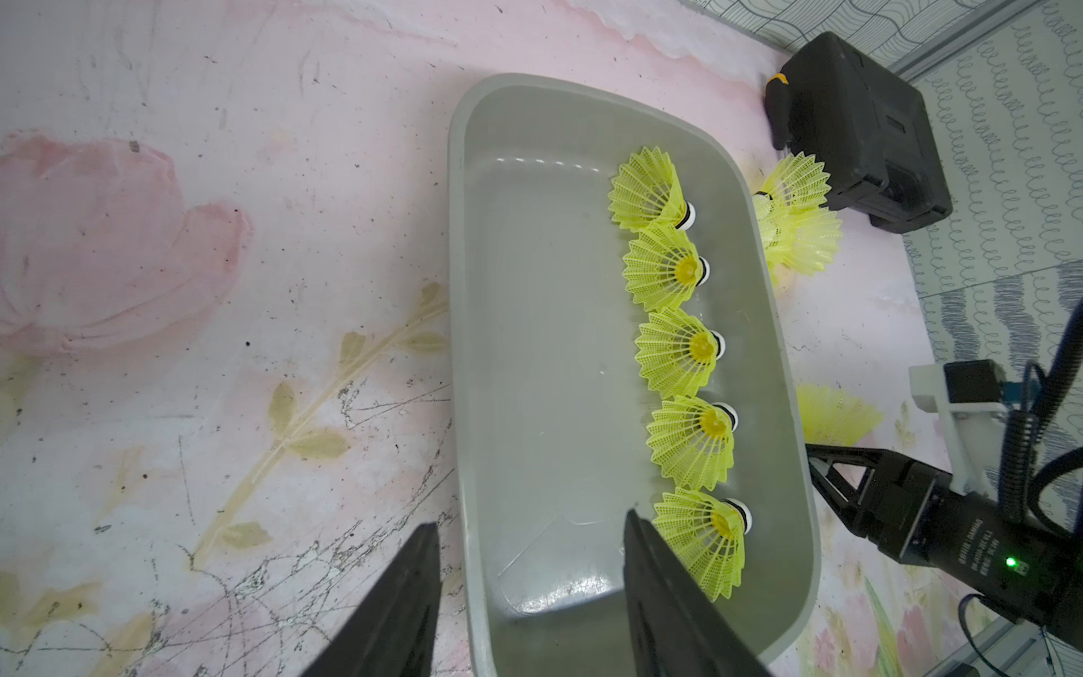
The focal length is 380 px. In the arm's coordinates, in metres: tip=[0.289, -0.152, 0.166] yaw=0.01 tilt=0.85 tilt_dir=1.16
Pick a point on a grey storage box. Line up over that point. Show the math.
Grey storage box: pixel (454, 293)
Where the gripper would land: (427, 489)
Gap right in the picture: about -0.004 m
Gap up in the picture: about 0.092 m
Picture right, in the arm's axes = (cos(yaw), sin(yaw)) = (cos(0.01), sin(0.01)) = (1.000, 0.010)
Picture up, in the arm's axes = (-sin(yaw), cos(yaw)) = (-0.010, 1.000)
Move = gap right * picture right + gap up * picture up = -0.004 * (1.000, 0.010) + 0.092 * (-0.010, 1.000) = (-0.005, 0.092) m
New position = tip + move = (0.289, -0.152) + (-0.005, 0.092) = (0.284, -0.060) m
Distance to move = sqrt((-0.005)^2 + 0.092^2) = 0.092 m
Lined up to begin with (within 0.02 m)? 0.092 >= 0.02, so no
